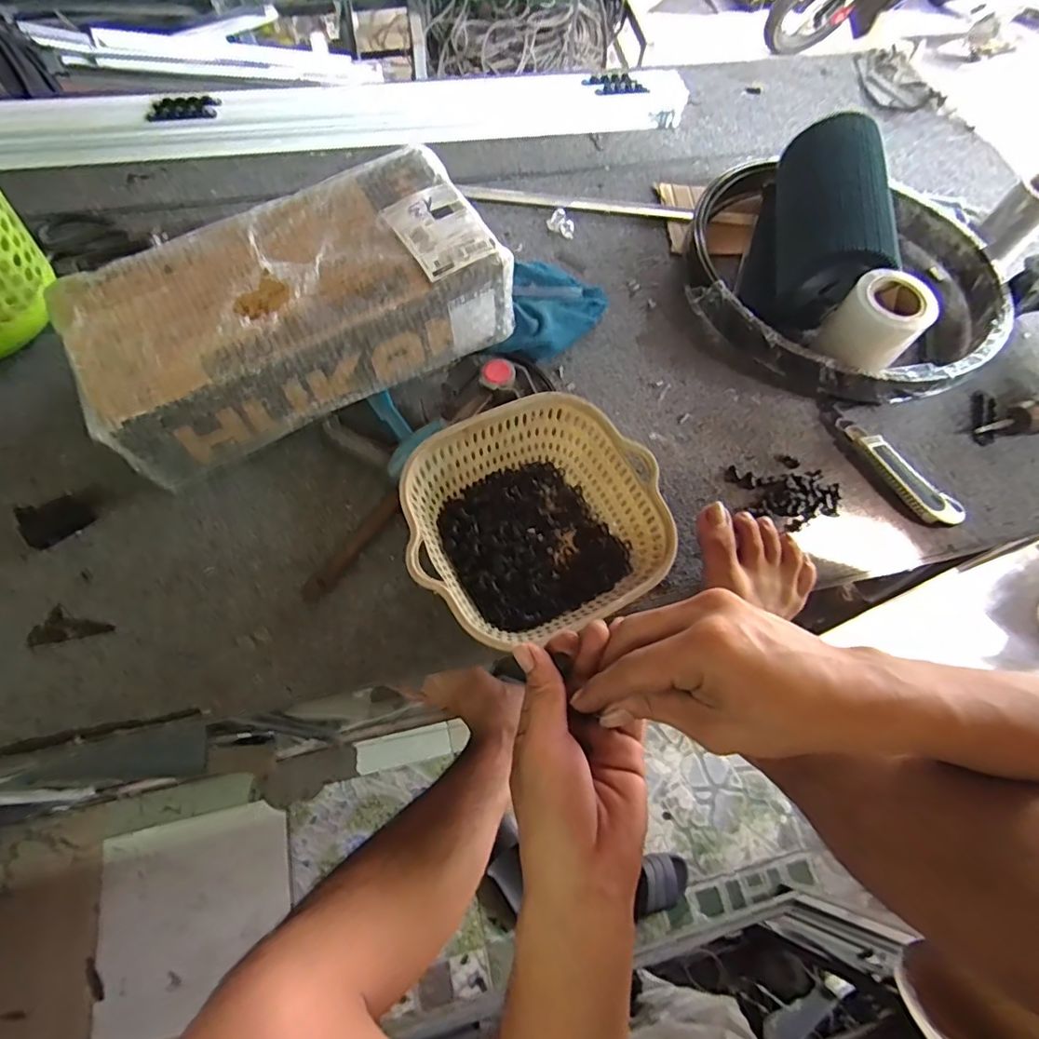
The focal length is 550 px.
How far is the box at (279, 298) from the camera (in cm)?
52.1
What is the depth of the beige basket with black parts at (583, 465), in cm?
48.2
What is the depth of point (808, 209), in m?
0.601
